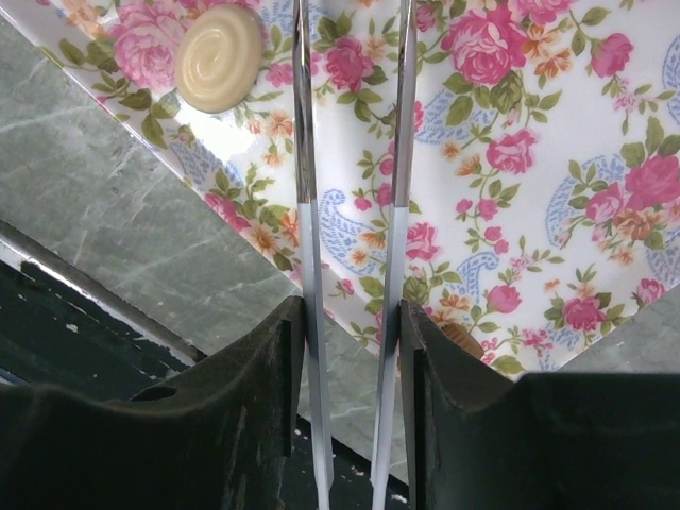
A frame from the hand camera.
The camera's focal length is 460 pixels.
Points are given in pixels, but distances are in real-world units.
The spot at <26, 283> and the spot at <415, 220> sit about 17 centimeters from each other.
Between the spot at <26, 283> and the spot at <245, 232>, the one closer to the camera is the spot at <245, 232>.
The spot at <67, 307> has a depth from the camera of 21 centimeters.
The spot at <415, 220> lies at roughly 19 centimeters from the camera.
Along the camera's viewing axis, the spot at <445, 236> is 19 centimeters out.
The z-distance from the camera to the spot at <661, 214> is 19 centimeters.
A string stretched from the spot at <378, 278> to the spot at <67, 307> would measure 14 centimeters.
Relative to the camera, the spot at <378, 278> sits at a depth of 20 centimeters.
